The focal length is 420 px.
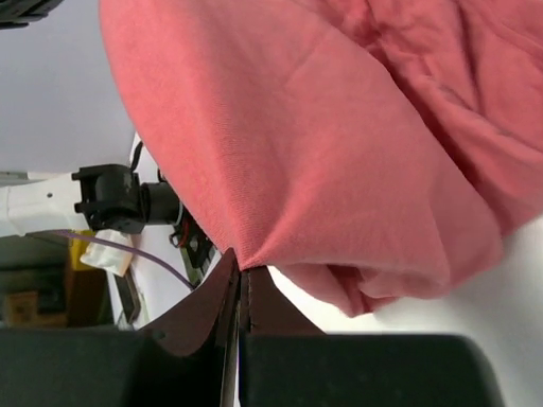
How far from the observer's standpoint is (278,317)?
0.083 metres

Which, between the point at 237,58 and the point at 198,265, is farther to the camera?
the point at 198,265

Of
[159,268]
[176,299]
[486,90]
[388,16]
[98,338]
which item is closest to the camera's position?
[98,338]

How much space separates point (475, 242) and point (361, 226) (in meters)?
0.085

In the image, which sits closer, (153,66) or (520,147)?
(153,66)

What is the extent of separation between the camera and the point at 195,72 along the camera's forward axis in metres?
0.161

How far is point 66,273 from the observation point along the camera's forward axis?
16.339 feet

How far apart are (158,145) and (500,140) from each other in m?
0.166

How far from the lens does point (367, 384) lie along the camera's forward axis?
0.102 ft

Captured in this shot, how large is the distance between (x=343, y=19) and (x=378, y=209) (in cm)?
16.9

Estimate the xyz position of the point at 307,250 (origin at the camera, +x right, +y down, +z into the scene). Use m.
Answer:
(0.011, 0.015, 0.134)

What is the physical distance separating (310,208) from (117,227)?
0.463 m

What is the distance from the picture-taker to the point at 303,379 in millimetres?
31

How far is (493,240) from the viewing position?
0.211m

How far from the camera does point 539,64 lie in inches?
8.27

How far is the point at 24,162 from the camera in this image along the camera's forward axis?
827 mm

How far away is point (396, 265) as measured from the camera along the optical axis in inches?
6.45

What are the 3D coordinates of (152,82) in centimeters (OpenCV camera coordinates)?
(-4.9, -4.9, 16.8)

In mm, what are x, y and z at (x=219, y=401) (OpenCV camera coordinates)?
(-7, 27, 57)

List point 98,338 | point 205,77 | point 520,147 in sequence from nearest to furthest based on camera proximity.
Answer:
point 98,338, point 205,77, point 520,147

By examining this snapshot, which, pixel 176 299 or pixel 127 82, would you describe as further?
pixel 176 299

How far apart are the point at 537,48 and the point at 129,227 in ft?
1.617
